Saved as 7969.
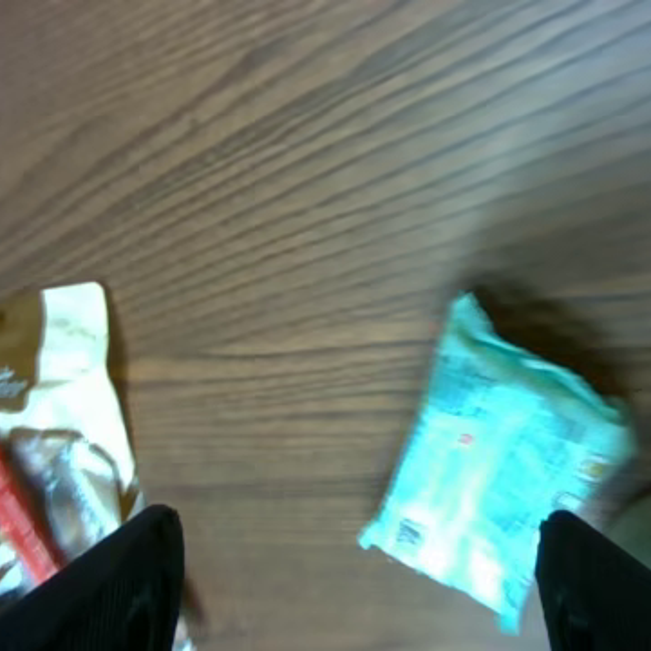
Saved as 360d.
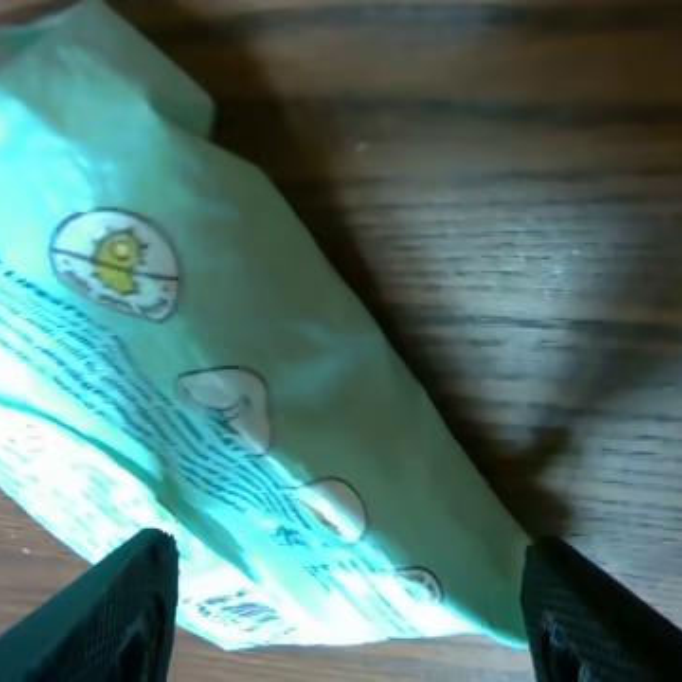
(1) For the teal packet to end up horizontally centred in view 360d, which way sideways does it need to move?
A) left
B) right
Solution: B
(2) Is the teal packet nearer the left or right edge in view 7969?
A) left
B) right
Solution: B
